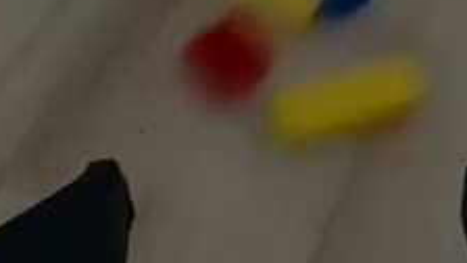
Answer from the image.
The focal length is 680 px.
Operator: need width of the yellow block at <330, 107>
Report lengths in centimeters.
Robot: 3.0
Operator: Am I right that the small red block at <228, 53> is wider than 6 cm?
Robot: no
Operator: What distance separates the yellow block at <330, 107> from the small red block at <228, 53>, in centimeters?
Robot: 5.5
